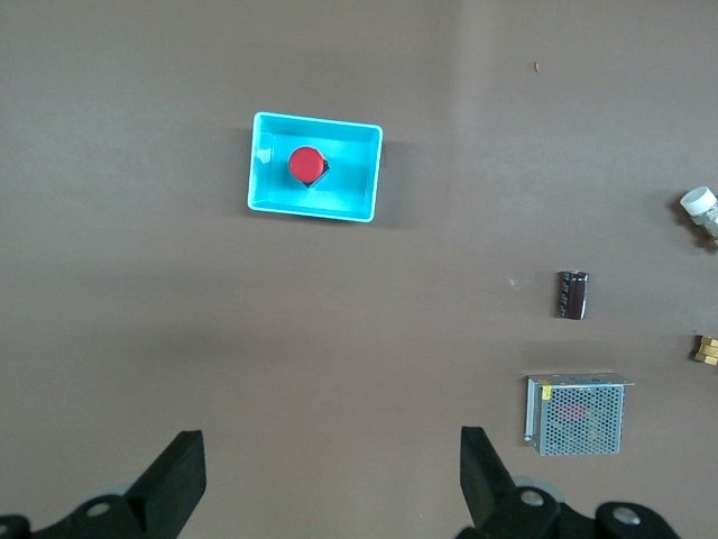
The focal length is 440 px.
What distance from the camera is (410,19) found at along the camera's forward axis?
21.02 inches

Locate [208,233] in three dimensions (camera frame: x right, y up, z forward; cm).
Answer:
(-20.0, 5.4, 56.3)

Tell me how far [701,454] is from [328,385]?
1.797ft

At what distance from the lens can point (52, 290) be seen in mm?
568

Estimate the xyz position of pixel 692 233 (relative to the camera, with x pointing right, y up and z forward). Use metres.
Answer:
(0.444, 0.056, 0.579)

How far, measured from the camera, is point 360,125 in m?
0.486

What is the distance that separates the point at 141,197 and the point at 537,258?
0.524 meters

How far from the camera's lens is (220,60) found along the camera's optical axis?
53.5cm

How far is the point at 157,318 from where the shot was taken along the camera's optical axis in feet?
1.891

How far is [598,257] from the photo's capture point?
58.1 cm

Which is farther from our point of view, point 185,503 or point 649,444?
point 649,444

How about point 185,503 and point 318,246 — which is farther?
point 318,246

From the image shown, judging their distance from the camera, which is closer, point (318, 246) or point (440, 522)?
point (318, 246)

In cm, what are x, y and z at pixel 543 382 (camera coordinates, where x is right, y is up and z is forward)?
(24.2, -14.4, 57.8)

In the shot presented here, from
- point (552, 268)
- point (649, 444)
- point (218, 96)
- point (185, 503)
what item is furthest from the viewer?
point (649, 444)

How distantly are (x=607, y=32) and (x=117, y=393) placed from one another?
2.612ft

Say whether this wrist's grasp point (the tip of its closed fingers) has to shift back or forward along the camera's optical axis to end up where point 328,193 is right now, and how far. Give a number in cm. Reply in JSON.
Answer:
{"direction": "forward", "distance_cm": 39.6}

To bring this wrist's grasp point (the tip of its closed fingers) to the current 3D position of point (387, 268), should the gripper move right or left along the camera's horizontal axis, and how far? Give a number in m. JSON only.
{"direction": "right", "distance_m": 0.044}

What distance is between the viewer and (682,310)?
23.35 inches

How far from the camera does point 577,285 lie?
0.562m

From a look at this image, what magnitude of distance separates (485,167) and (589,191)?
143 mm

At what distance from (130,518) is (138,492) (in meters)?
0.016

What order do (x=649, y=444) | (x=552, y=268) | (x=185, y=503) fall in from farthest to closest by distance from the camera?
(x=649, y=444), (x=552, y=268), (x=185, y=503)

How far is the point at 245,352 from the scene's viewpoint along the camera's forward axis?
586mm

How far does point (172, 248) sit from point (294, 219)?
0.539 feet

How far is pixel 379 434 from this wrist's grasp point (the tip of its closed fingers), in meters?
0.472

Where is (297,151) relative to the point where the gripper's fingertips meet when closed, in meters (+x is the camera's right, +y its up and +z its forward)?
(-0.061, 0.198, 0.313)
